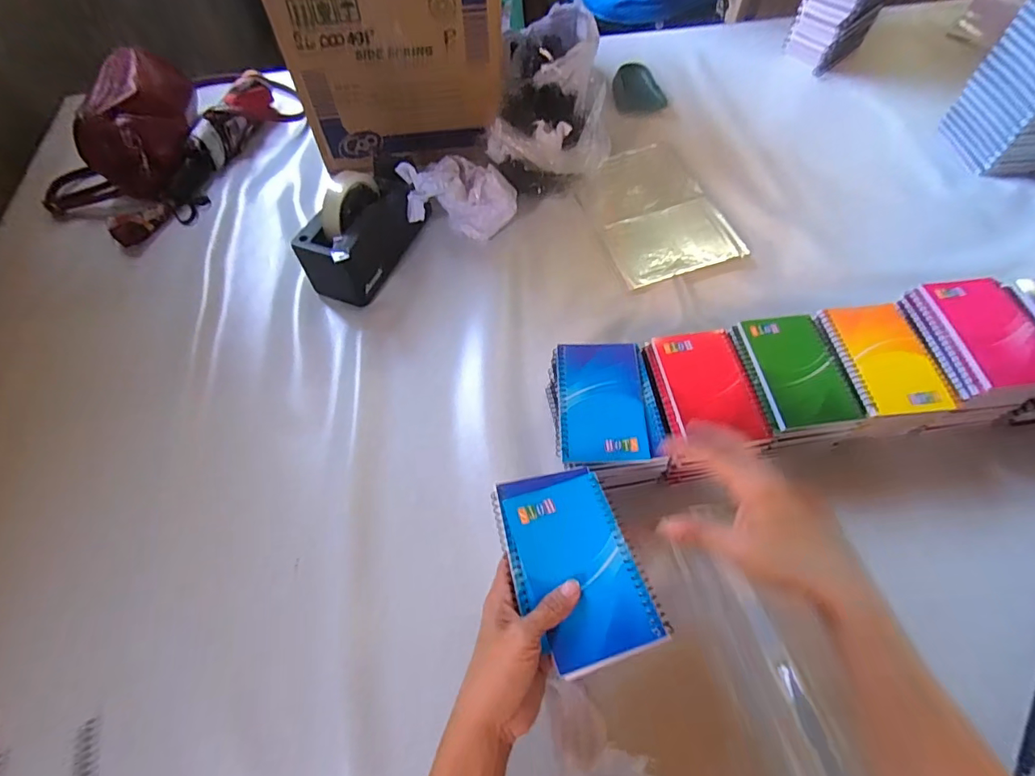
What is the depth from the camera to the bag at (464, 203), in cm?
66.8
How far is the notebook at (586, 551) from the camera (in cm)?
38.5
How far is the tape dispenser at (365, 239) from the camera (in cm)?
64.0
